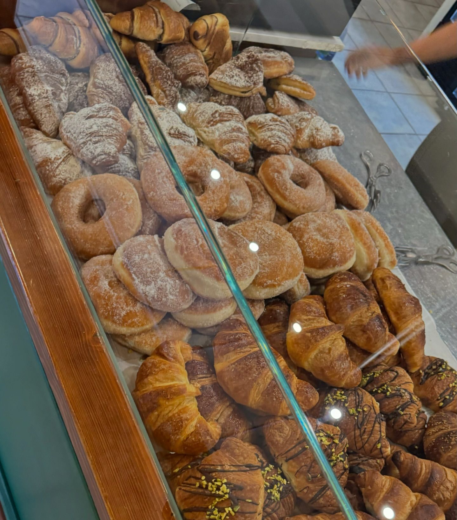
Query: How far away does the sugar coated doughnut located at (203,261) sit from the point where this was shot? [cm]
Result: about 78.4 centimetres
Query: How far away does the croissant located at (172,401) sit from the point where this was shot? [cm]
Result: about 75.1 centimetres
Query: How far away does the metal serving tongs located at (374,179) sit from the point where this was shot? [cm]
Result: about 123.6 centimetres
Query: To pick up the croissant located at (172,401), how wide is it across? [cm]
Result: about 7.3 centimetres
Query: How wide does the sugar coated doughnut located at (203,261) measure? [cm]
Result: about 12.3 centimetres
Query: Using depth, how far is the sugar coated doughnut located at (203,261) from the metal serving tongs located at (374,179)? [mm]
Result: about 569 millimetres
